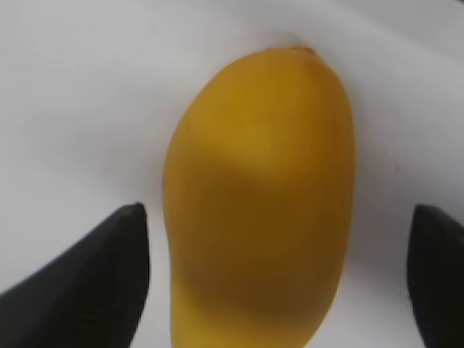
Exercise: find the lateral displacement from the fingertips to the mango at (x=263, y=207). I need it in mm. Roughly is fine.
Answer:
Left: 4 millimetres
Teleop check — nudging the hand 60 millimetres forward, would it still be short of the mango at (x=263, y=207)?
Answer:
Nope
